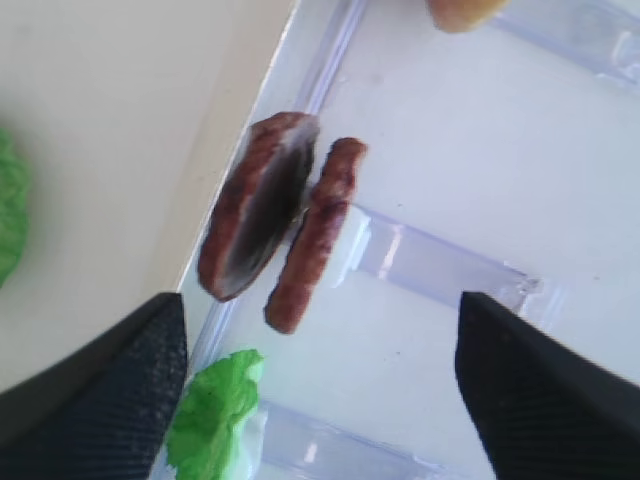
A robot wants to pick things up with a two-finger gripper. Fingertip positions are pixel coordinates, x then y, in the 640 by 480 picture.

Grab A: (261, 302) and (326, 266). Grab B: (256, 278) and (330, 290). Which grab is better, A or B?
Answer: B

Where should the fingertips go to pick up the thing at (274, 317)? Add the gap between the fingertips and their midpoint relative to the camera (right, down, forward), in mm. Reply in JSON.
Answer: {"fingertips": [[274, 215], [357, 248]], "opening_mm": 39, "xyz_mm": [-3, 3, 209]}

